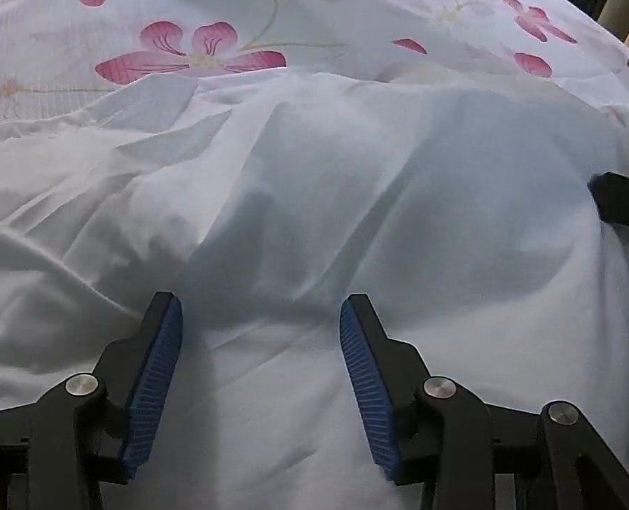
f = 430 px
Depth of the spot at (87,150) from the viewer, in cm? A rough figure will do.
About 14 centimetres.
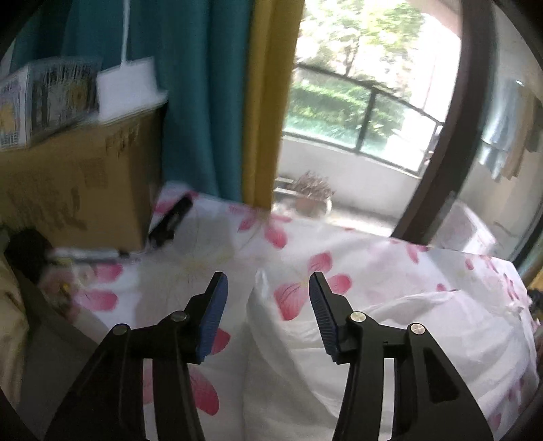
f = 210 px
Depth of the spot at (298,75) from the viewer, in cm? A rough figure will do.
About 132 centimetres.
